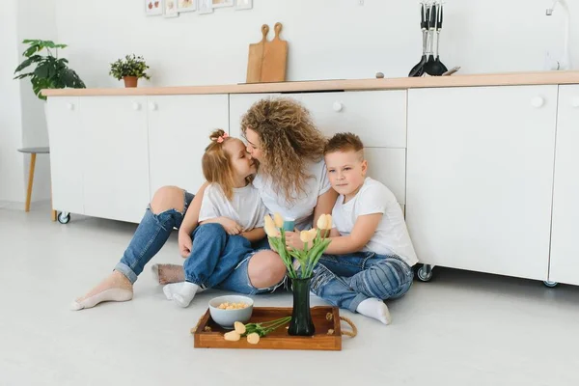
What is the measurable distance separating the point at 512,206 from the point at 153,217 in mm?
1265

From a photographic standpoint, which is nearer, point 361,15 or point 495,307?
point 495,307

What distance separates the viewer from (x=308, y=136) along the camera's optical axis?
2178 mm

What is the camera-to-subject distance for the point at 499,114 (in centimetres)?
204

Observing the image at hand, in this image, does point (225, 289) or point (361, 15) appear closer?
point (225, 289)

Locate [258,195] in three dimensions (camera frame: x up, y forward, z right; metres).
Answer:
(-0.01, 2.26, -0.12)

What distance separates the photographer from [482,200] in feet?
6.93

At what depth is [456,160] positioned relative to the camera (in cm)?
214

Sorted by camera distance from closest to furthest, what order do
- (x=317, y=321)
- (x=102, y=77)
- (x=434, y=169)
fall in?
(x=317, y=321) → (x=434, y=169) → (x=102, y=77)

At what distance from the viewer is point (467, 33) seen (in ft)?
8.53

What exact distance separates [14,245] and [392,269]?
1.93m

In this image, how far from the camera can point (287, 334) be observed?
1.71 meters

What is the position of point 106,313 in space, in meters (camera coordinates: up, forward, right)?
(-0.39, 1.98, -0.60)

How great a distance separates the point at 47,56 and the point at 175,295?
2.46 m

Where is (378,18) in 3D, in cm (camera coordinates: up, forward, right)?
(81, 280, 41)

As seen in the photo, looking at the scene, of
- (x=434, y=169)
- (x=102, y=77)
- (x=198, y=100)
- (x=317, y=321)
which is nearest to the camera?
(x=317, y=321)

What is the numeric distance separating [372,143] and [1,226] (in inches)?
89.6

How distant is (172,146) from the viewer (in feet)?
9.43

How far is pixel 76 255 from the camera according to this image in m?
2.74

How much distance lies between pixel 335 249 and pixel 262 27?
1550 millimetres

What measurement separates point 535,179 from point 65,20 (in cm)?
329

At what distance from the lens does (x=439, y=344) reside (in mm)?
1700

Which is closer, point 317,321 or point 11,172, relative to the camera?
point 317,321
